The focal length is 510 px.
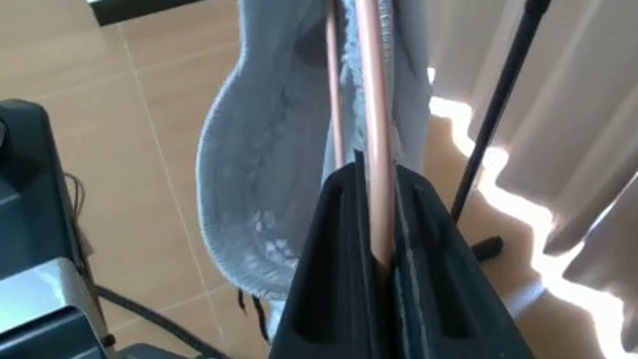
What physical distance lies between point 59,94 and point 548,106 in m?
1.38

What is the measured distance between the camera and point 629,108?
2.779ft

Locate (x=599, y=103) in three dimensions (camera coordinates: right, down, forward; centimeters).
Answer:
(49.8, -13.6, 90.2)

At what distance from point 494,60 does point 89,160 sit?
1.09 meters

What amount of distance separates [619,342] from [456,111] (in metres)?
0.67

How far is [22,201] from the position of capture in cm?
48.2

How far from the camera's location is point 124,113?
152.5 cm

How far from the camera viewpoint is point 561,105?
3.239ft

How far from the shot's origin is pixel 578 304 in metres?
1.09

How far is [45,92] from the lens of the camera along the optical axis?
1.60 m

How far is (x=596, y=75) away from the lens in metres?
0.88

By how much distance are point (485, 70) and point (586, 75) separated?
0.32 meters

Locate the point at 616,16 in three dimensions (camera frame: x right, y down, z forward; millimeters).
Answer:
(466, -256, 797)

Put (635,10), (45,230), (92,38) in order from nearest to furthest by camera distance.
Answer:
(45,230) < (635,10) < (92,38)

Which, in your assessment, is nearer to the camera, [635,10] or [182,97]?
[635,10]

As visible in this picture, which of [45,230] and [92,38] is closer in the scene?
[45,230]

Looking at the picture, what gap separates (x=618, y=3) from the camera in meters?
0.79

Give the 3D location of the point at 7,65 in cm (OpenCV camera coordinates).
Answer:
(-100.2, -36.5, 168.3)

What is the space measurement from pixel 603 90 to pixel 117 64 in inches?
54.00

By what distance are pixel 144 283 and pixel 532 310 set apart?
0.89 metres

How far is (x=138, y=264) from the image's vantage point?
4.081ft

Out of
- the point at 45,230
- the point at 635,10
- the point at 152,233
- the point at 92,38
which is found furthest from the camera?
the point at 92,38

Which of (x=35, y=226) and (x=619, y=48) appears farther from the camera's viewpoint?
(x=619, y=48)
